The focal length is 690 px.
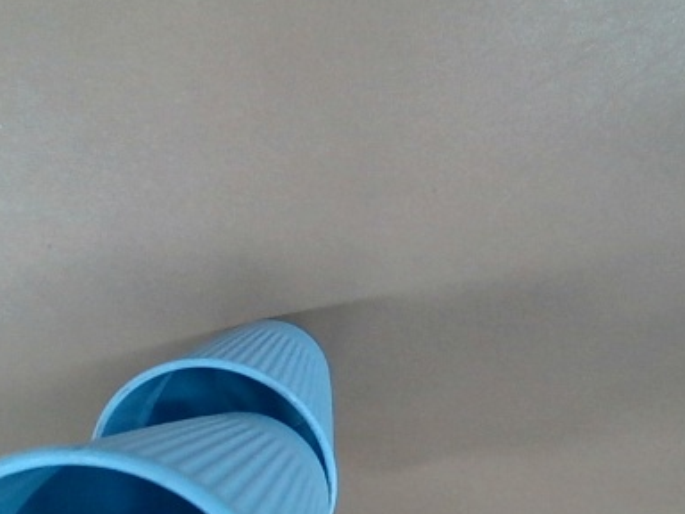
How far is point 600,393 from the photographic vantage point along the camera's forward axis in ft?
1.026

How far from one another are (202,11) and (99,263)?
12.0 centimetres

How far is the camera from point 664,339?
0.306 meters

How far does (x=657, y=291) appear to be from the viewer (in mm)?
303

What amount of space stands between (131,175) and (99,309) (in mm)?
65

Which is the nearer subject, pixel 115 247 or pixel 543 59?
pixel 543 59

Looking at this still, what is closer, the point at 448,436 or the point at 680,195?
the point at 680,195

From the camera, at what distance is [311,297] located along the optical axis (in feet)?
1.037

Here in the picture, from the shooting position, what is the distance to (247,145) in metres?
0.308

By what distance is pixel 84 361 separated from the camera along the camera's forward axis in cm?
33.1

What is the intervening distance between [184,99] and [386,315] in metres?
0.129

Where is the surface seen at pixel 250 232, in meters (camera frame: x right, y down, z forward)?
(-0.041, -0.010, 0.314)

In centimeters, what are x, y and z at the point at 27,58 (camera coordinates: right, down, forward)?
(-13.6, -8.6, 31.0)

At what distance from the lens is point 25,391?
0.336 meters

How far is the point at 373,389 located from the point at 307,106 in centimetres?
13.1

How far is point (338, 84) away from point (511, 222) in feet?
0.312

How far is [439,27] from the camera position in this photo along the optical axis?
294 millimetres

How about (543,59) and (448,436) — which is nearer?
(543,59)

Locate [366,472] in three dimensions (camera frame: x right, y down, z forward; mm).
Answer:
(12, 105, 329)

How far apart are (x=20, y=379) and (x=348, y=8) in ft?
0.759

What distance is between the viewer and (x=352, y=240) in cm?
31.0
